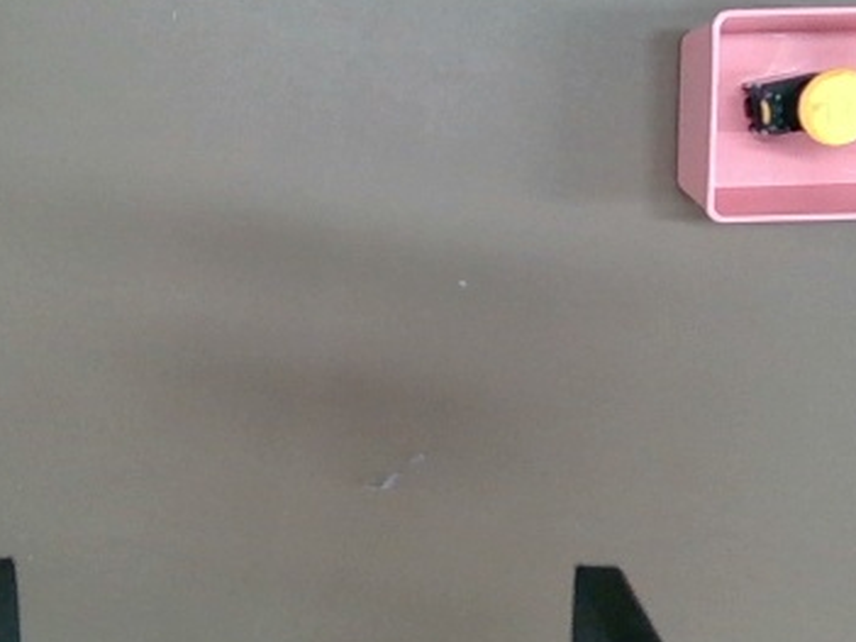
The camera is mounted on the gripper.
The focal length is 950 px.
[request] Can you tell me how I should move the hand, sideways, vertically and forward or back, to get to the yellow button at [840, 96], in cm? Number only. Use signs: + is right and up and forward.
[reply] [25.2, 9.8, 32.0]
